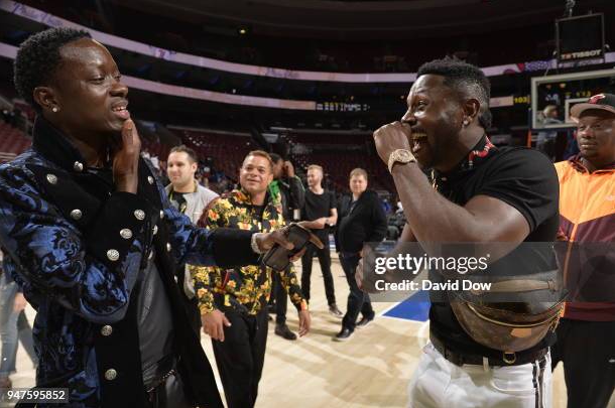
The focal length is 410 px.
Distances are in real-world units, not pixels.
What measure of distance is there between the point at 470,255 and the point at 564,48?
31.6 ft

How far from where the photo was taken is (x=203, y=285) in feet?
7.84

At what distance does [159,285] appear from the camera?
1283mm

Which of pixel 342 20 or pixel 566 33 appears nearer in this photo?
pixel 566 33

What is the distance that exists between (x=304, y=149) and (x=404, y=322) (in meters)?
21.0

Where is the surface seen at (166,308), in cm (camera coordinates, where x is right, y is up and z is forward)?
(-44, -33, 129)

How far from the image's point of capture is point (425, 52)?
81.6ft

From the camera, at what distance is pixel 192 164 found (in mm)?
3834

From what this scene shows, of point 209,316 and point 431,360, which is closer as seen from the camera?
point 431,360

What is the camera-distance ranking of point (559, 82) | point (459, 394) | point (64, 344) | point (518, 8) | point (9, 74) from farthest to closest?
point (518, 8)
point (9, 74)
point (559, 82)
point (459, 394)
point (64, 344)

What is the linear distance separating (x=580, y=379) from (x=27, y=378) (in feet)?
12.3

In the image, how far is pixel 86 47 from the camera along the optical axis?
1114 millimetres

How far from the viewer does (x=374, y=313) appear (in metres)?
5.34

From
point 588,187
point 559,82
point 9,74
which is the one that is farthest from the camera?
point 9,74

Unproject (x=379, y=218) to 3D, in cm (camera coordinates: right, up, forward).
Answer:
(84, -16, 479)

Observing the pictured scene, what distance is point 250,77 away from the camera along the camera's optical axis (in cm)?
2383

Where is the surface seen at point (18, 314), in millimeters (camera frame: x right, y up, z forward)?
(-2181, -838, 3096)

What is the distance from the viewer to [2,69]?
16.1 m

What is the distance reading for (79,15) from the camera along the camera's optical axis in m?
18.6

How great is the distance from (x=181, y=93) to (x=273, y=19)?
6.52 m

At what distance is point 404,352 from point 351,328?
71 centimetres

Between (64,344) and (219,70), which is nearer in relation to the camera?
(64,344)

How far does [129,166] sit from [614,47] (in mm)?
25081
